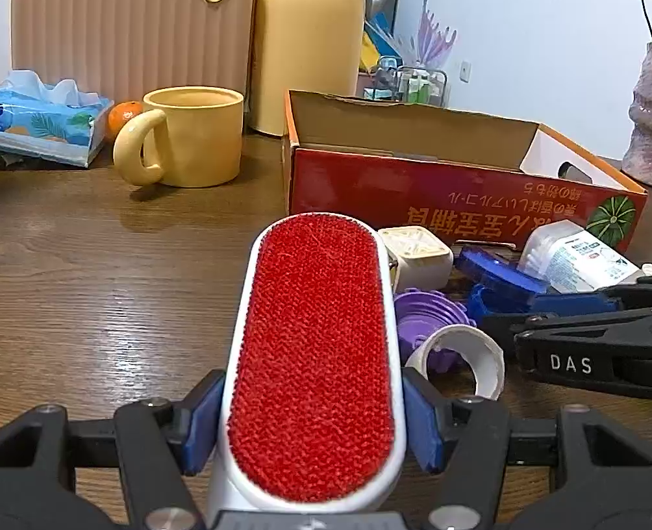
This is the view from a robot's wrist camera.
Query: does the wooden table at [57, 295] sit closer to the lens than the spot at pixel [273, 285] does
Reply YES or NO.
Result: NO
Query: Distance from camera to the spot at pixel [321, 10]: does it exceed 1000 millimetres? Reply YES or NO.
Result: NO
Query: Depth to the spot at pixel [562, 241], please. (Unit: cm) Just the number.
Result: 31.9
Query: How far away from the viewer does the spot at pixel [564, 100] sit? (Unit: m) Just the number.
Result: 1.282
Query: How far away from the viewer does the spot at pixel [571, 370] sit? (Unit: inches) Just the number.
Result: 6.4
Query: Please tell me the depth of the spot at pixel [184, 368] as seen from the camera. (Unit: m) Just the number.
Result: 0.238
